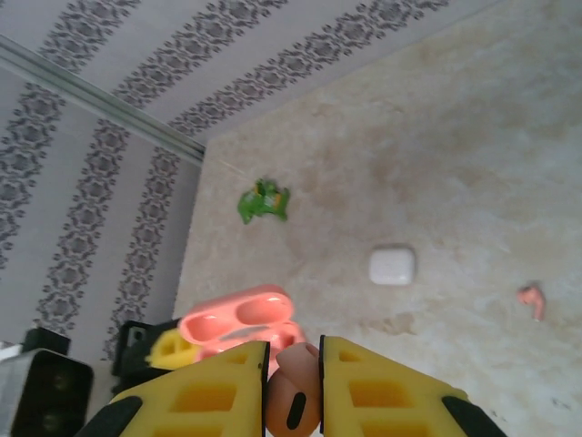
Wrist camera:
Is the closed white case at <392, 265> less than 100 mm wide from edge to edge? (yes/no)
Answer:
Yes.
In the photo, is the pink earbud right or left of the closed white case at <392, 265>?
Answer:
Left.
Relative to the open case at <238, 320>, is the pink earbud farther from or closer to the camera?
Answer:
Closer.
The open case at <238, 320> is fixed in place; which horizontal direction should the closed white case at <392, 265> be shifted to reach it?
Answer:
Left.
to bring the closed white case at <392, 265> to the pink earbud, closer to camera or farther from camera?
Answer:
Closer.
